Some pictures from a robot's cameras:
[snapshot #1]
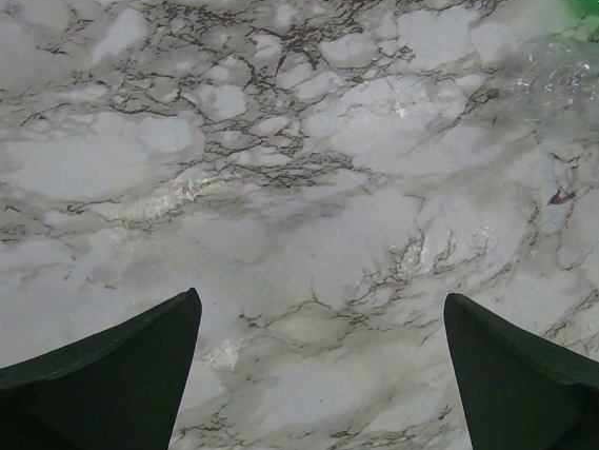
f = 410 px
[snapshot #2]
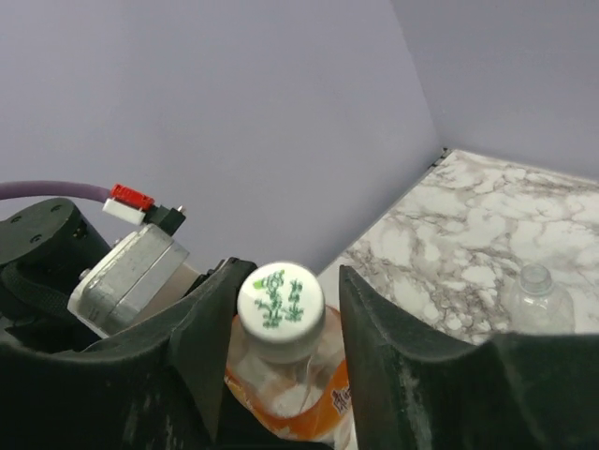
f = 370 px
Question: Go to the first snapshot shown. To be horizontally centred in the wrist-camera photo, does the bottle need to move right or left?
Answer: Left.

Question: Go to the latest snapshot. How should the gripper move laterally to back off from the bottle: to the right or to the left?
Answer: Left.

